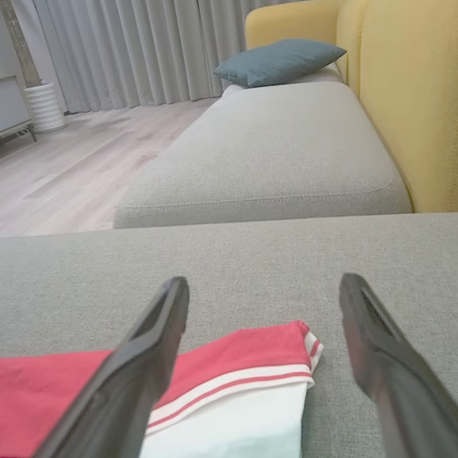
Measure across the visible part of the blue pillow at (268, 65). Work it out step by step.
Physical size ≈ 49.6 cm
Opposite edges: (226, 79), (333, 45)
Size in the image = √((333 - 226)² + (79 - 45)²) = 112 px
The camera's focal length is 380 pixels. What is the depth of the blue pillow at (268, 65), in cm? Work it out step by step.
Depth = focal length × physical size / size in the image = 380 × 49.6 / 112 = 168.3 cm
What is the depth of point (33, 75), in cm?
308.4
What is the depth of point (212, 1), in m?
3.230
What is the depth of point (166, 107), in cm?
348.7
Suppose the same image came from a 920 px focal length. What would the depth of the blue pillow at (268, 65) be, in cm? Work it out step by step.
Depth = focal length × physical size / size in the image = 920 × 49.6 / 112 = 407.4 cm
